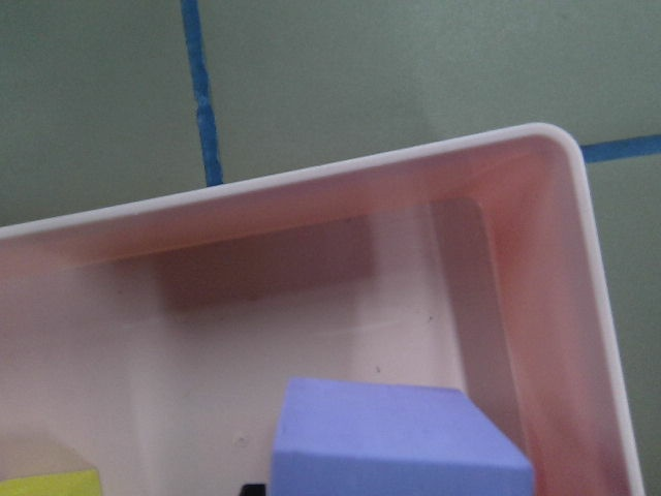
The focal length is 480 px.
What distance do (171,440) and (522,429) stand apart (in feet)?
0.636

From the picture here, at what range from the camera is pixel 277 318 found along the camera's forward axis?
0.880 feet

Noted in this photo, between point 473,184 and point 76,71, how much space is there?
23.8 centimetres

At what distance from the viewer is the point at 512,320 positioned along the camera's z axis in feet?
0.820

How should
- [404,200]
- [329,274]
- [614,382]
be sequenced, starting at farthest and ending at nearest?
[329,274], [404,200], [614,382]

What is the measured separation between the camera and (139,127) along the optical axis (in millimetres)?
279

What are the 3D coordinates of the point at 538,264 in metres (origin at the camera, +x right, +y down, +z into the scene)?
(0.086, 0.007, 0.199)

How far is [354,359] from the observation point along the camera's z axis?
26.4 centimetres

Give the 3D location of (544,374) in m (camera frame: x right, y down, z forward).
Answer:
(0.097, 0.058, 0.217)

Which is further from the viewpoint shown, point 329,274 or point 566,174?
point 329,274

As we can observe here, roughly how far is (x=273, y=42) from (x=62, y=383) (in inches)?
9.15

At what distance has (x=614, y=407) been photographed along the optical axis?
6.14 inches

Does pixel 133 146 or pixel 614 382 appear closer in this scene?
pixel 614 382

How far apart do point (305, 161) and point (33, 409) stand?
0.215 meters

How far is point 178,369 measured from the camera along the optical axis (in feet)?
0.894

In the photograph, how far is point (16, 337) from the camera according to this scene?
28.1cm

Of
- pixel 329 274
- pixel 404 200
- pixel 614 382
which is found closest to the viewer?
pixel 614 382

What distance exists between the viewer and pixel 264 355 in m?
0.268

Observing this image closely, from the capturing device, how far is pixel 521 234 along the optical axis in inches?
8.47

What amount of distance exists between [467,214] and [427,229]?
0.023m

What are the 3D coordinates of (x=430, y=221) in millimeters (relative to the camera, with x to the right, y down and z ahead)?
(54, -14, 261)

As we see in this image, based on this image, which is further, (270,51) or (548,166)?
(270,51)

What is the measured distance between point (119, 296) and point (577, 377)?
237 mm
